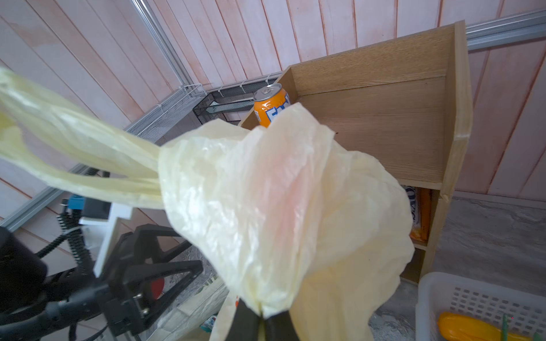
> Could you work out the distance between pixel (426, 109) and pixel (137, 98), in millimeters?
818 millimetres.
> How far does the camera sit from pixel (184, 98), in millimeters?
703 millimetres.
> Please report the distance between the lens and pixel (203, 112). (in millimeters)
676 millimetres.
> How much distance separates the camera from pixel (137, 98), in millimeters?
654 millimetres.
